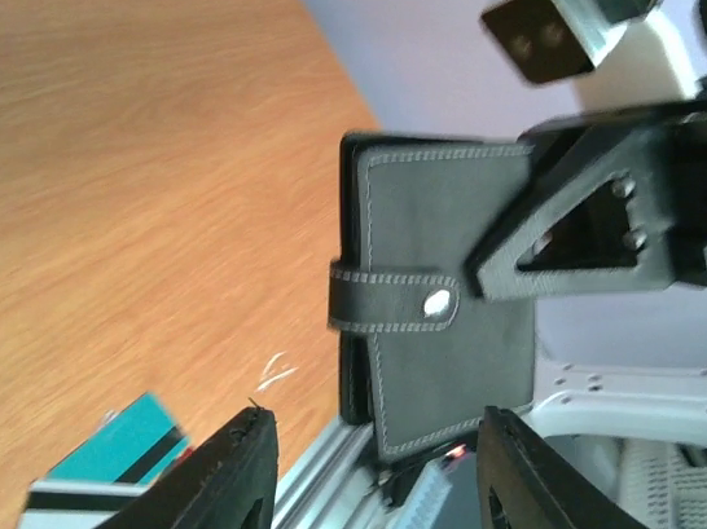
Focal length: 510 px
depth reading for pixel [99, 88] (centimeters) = 45.9
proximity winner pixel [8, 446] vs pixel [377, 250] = pixel [377, 250]
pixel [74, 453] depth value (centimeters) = 36.1
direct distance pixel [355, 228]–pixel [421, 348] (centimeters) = 4.8
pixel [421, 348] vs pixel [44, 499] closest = pixel [421, 348]
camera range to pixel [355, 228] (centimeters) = 16.1
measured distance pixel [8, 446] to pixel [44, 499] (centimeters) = 4.2
